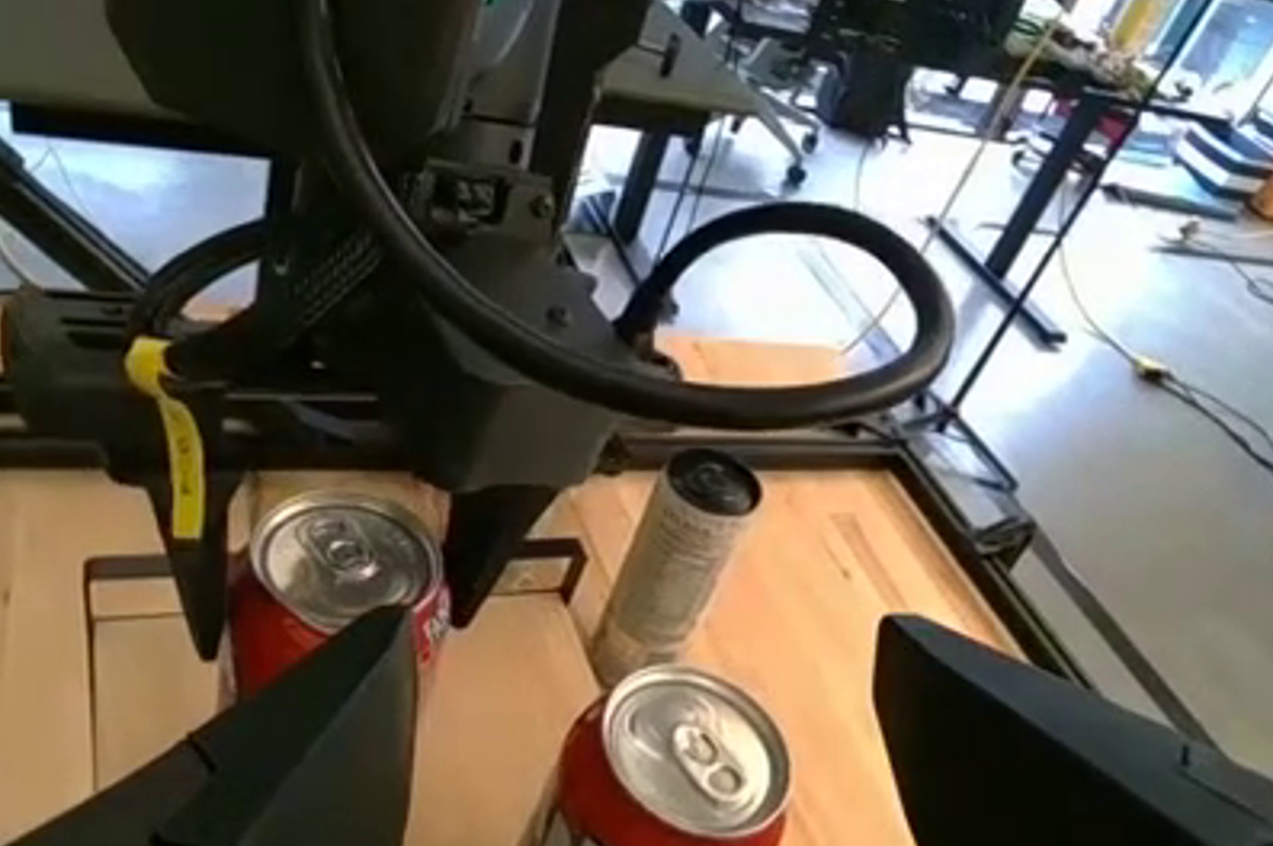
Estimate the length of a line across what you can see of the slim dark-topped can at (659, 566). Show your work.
Physical span: about 5.0 cm
Endpoints: (629, 551), (709, 593)
Apparent span = sqrt((709 - 629)^2 + (593 - 551)^2) = 90 px
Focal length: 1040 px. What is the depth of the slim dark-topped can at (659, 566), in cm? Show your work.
Distance = focal length * physical span / apparent span = 1040 * 5.0 / 90 = 57.8 cm
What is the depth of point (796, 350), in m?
1.021
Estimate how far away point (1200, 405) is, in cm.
330.2
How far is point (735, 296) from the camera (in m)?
2.997
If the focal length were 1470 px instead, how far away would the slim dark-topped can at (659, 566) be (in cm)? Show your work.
Distance = focal length * physical span / apparent span = 1470 * 5.0 / 90 = 81.7 cm
